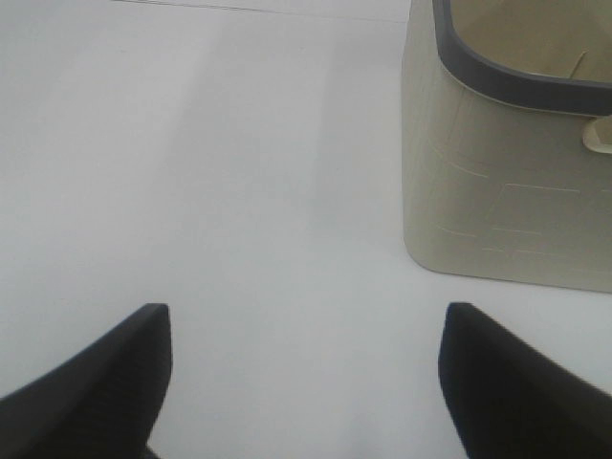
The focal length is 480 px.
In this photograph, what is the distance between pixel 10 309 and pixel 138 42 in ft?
1.182

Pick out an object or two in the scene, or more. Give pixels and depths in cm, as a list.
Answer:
- beige bin [497,191]: 31.8 cm

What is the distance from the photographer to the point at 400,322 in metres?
0.377

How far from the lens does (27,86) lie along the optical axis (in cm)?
53.5

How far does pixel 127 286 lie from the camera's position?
38.7 cm

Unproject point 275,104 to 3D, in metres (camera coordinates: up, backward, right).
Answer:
(0.121, -0.533, -0.034)

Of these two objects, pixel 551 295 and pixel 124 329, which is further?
pixel 551 295

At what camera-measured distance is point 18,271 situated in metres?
0.392

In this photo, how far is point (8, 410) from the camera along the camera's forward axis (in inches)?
2.86

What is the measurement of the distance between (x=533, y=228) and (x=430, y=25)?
160mm

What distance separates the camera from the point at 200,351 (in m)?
0.357

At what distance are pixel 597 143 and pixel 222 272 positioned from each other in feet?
0.920

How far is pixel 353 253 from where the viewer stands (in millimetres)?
415

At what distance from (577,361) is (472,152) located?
190 millimetres

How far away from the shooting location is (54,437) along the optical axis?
0.218ft

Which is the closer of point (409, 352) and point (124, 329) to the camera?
point (124, 329)

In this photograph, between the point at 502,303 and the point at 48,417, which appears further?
the point at 502,303

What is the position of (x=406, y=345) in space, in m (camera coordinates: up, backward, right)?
(-0.101, -0.365, 0.077)
